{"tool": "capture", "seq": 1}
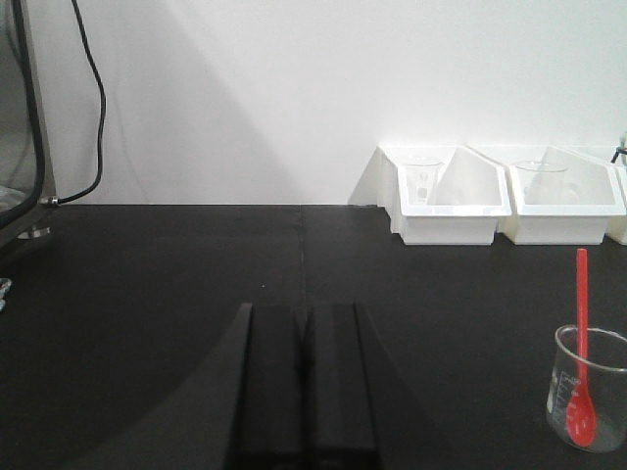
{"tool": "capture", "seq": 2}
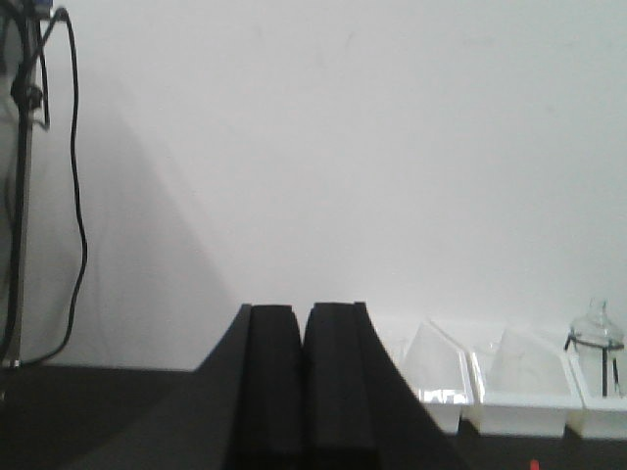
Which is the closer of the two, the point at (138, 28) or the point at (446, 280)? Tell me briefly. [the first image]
Looks like the point at (446, 280).
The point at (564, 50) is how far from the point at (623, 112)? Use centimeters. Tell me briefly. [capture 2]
I'd say 16.6 centimetres.
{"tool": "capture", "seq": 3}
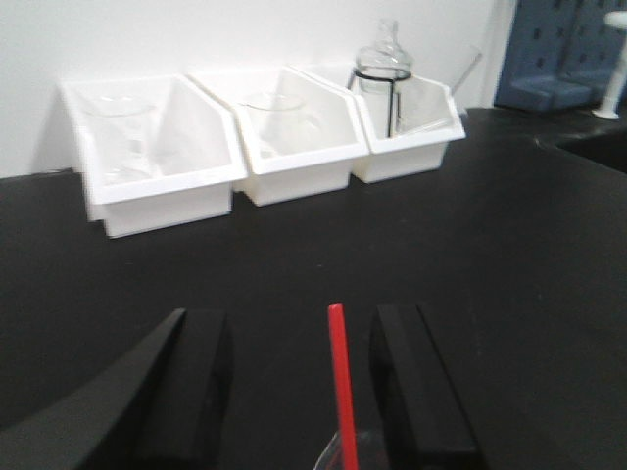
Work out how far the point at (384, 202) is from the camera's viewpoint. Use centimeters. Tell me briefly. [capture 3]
Roughly 59.3 centimetres from the viewpoint.
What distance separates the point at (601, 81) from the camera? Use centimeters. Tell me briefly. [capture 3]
104.8 centimetres, roughly.
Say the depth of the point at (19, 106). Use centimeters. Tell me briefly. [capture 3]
Somewhere near 58.7 centimetres.
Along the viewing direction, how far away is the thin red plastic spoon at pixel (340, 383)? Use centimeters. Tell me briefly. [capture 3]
About 23.5 centimetres.
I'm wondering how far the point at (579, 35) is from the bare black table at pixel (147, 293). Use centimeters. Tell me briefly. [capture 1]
About 80.1 centimetres apart.
